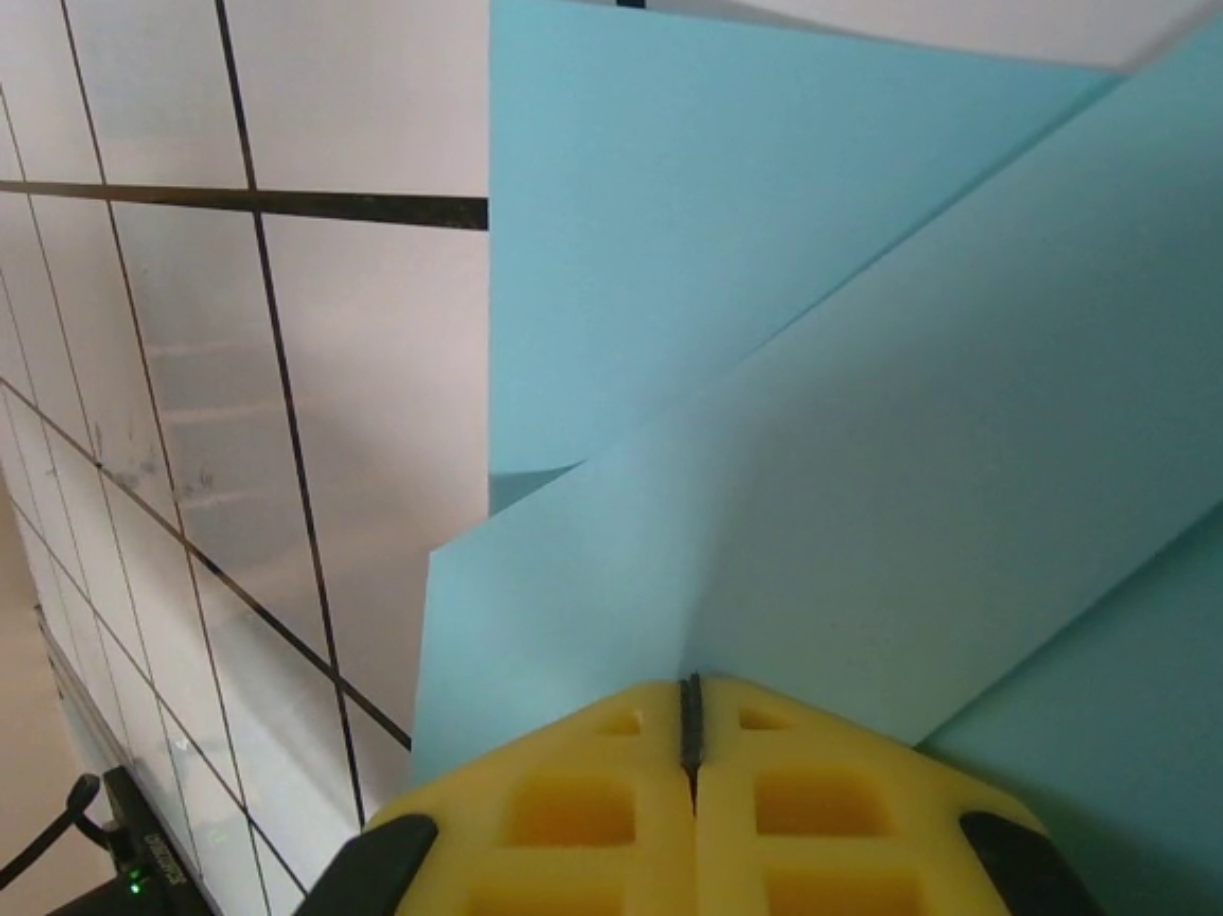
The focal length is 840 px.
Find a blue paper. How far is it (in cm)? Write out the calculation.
Location: (878, 512)
Opposite edges: (841, 288), (1069, 621)
Span in pixels = sqrt((1069 - 841)**2 + (621 - 288)**2) = 404 px
Real span ~ 3.1 cm
Depth = focal length * real span / span in pixels = 840 * 3.1 / 404 = 6.4 cm
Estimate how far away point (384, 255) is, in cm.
12.1
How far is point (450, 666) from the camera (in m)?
0.133
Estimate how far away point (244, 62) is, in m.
0.138
